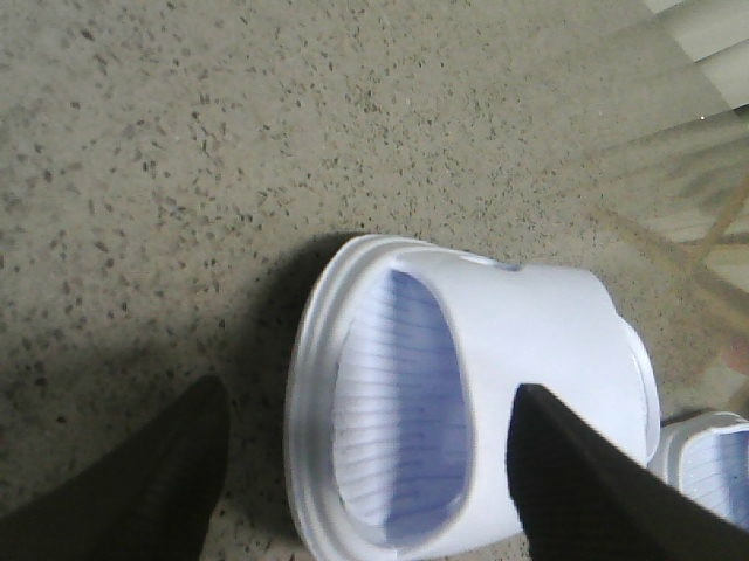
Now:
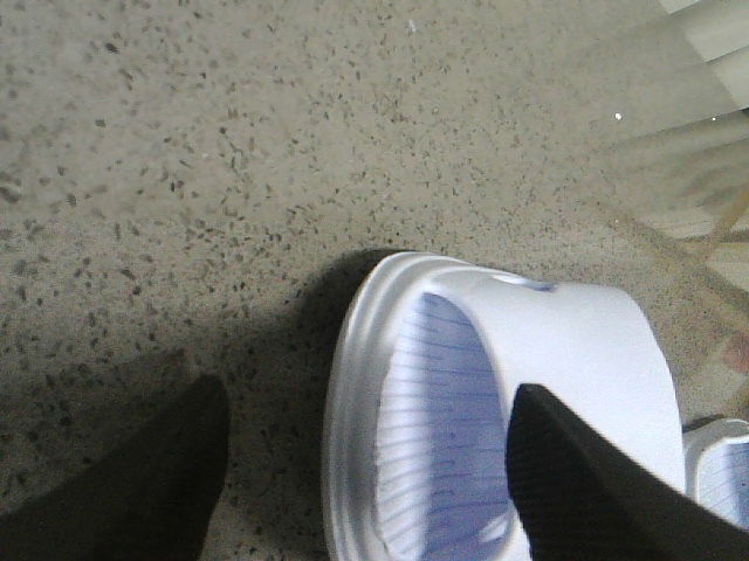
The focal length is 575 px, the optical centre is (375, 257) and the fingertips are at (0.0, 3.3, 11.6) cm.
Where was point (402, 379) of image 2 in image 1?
[369, 353]
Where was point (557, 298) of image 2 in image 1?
[523, 278]
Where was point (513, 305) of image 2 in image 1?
[479, 285]
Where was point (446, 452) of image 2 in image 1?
[414, 426]
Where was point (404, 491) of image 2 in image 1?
[369, 459]
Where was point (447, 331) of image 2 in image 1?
[415, 310]
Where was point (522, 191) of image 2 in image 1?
[499, 182]
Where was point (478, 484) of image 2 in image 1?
[446, 458]
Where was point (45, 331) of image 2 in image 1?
[21, 297]
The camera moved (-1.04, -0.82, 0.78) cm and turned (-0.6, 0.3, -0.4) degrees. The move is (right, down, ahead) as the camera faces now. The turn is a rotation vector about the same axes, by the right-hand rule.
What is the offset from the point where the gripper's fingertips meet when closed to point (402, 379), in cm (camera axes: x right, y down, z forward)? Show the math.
Match in image 1: (369, 353)
Lens distortion: small
Corrected for the turn = (369, 353) rotated by (0.6, -0.3, 0.4) degrees = (365, 347)
Parallax in x = 365 - 402 = -37 px
Pixels from centre = 365 - 375 = -10 px
Depth = (focal length × move right - pixels from centre × move ahead) / parallax = (575 × (-1.04) - (-10) × 0.78) / (-37) = (-598 - (-7.8)) / (-37) = -590.2 / (-37) = 16.0 cm
Right of the camera = (x - centre x) × depth / focal length = (402 - 375) × 16.0 / 575 = 0.8 cm
Down from the camera = (y - centre y) × depth / focal length = (379 - 257) × 16.0 / 575 = 3.4 cm
From the fingertips = (right, down, depth) - fingertips = (0.8, 3.4, 16.0) - (0.0, 3.3, 11.6) = (0.8, 0.1, 4.4) cm
Between the fingers? no
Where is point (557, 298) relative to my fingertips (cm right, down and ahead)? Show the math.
Match in image 1: (523, 278)
Lens distortion: small
Corrected for the turn = (523, 278) rotated by (0.6, -0.3, 0.4) degrees = (520, 273)
Parallax in x = 520 - 557 = -37 px
Pixels from centre = 520 - 375 = 145 px
Depth = (focal length × move right - pixels from centre × move ahead) / parallax = (575 × (-1.04) - 145 × 0.78) / (-37) = (-598 - 113.1) / (-37) = -711.1 / (-37) = 19.2 cm
Right of the camera = (x - centre x) × depth / focal length = (557 - 375) × 19.2 / 575 = 6.1 cm
Down from the camera = (y - centre y) × depth / focal length = (298 - 257) × 19.2 / 575 = 1.4 cm
From the fingertips = (right, down, depth) - fingertips = (6.1, 1.4, 19.2) - (0.0, 3.3, 11.6) = (6.1, -1.9, 7.6) cm
Between the fingers? no
